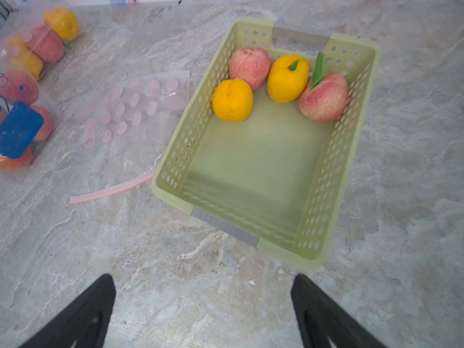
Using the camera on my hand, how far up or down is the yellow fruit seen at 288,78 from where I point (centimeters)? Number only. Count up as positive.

7.7

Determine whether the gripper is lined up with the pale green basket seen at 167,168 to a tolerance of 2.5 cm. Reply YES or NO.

NO.

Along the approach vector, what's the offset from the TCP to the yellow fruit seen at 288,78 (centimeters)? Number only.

27.9

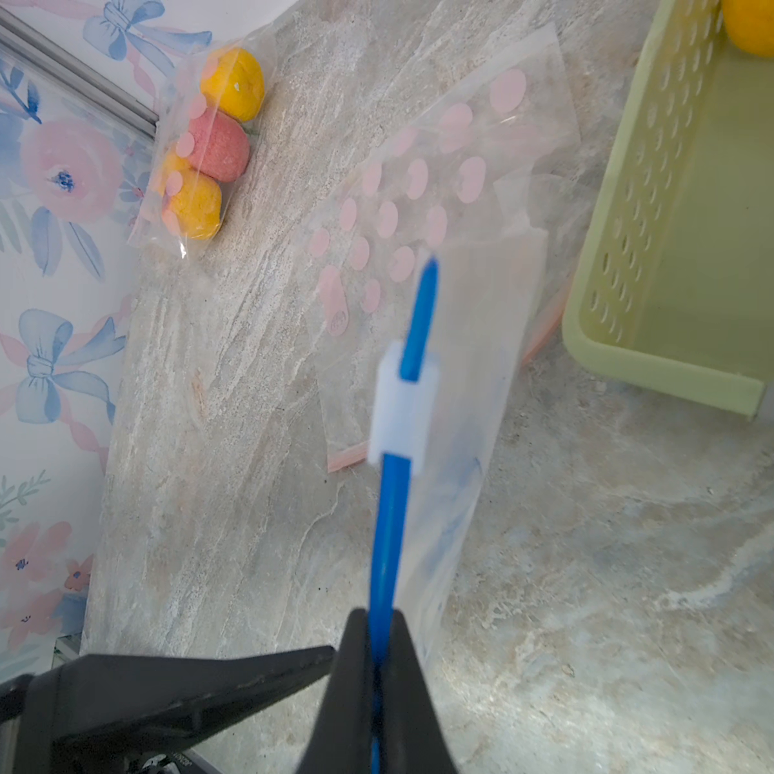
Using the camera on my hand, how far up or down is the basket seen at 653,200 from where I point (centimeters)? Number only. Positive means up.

7.0

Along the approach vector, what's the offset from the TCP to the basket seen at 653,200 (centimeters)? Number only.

16.1

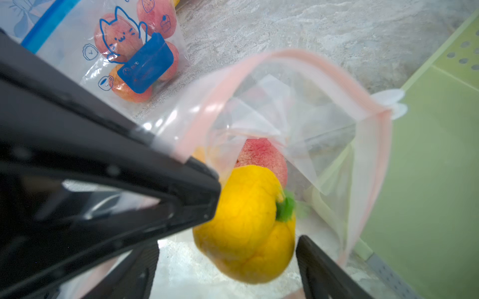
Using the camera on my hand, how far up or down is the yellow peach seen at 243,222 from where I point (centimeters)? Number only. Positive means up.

2.4

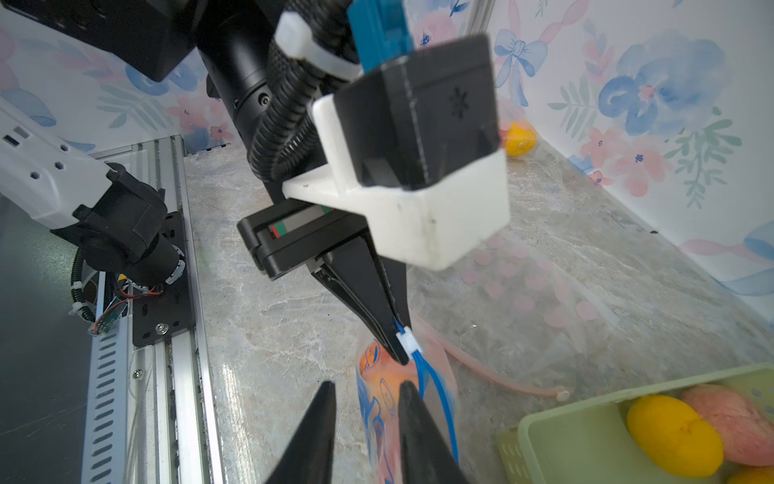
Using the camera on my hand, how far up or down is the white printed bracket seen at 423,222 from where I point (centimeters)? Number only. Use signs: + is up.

6.5

